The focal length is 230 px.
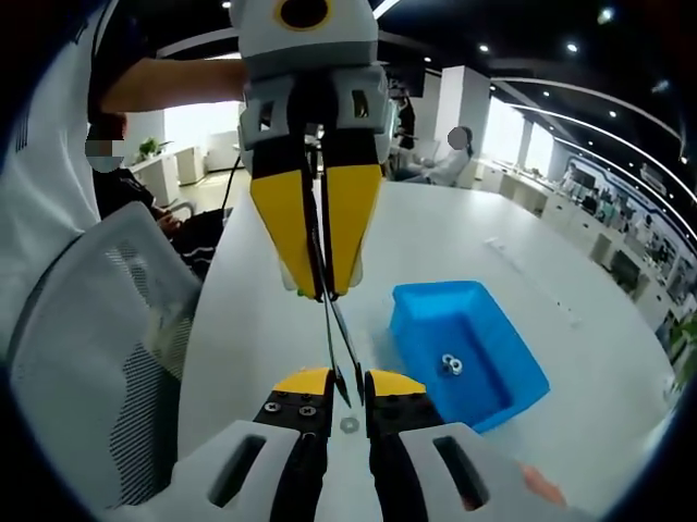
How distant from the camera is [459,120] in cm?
306.9

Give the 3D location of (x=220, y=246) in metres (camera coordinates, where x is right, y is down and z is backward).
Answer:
(-0.234, -0.036, -0.366)

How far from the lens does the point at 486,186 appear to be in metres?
2.762

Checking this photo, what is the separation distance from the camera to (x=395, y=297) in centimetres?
23.0

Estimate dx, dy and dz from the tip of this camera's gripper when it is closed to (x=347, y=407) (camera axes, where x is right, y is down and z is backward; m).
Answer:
(-0.007, 0.063, -0.051)

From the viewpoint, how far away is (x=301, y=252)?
7.5 cm

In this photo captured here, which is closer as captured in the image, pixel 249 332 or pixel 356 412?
pixel 356 412

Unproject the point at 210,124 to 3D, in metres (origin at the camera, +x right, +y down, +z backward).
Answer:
(-2.495, -2.525, -2.963)

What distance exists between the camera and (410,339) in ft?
0.674

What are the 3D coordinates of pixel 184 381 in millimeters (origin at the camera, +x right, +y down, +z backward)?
(-166, 115, -164)

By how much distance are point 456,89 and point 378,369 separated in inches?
176.16

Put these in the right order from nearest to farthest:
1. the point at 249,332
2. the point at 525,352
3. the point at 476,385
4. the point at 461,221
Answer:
the point at 525,352, the point at 476,385, the point at 249,332, the point at 461,221

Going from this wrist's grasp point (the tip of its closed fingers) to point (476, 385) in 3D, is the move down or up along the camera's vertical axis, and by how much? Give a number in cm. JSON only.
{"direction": "down", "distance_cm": 6.3}

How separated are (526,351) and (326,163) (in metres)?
0.242

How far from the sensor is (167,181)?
87.50 inches

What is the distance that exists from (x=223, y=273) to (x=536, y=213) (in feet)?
11.308

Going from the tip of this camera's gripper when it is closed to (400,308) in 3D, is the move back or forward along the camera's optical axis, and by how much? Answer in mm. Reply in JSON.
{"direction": "forward", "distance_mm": 100}

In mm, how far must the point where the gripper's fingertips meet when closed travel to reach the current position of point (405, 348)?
105

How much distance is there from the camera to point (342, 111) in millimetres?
88

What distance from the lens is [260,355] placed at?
0.210 meters

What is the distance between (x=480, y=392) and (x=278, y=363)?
21.0cm

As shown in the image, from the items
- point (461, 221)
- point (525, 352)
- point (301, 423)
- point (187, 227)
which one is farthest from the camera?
point (187, 227)

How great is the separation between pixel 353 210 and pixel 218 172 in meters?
4.744

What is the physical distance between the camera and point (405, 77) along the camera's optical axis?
1349mm

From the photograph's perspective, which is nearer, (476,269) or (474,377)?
(474,377)

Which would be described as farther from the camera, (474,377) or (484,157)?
(484,157)

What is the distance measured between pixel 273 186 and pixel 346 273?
0.042 meters
